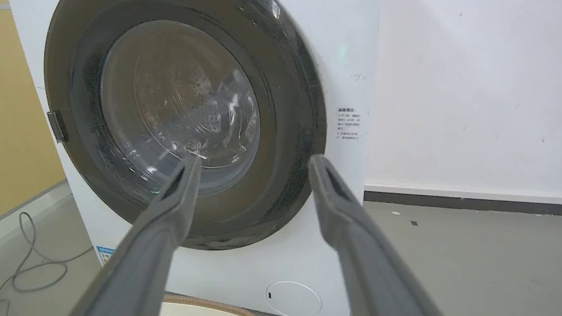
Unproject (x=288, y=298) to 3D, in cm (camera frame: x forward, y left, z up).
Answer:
(58.4, -1.5, -29.0)

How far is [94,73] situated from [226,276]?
1.551 feet

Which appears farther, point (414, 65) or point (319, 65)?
point (414, 65)

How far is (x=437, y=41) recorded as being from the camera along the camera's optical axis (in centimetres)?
78.0

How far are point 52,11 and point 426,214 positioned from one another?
110.1cm

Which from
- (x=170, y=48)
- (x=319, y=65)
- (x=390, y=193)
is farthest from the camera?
(x=390, y=193)

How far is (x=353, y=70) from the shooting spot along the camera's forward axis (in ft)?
1.21

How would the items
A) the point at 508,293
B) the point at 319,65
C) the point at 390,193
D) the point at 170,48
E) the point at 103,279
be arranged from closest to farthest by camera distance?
the point at 103,279 → the point at 319,65 → the point at 170,48 → the point at 508,293 → the point at 390,193

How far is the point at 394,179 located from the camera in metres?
0.97

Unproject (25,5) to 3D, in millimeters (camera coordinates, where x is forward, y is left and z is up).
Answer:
(409, 439, 263)

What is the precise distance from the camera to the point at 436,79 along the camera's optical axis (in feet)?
2.69

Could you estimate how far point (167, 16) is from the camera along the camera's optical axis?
35.9 cm

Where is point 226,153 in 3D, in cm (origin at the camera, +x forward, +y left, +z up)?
(50.6, 10.1, 0.8)

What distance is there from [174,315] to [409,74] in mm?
846

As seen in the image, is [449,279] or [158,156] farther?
[449,279]

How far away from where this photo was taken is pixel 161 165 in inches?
21.28

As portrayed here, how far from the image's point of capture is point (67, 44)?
391 mm

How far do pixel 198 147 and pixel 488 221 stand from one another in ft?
3.01

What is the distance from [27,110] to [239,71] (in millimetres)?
1007

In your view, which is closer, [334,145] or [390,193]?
[334,145]

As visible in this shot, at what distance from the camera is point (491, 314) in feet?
2.12

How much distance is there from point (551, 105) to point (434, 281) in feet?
1.90

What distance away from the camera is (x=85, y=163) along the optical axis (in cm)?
49.1
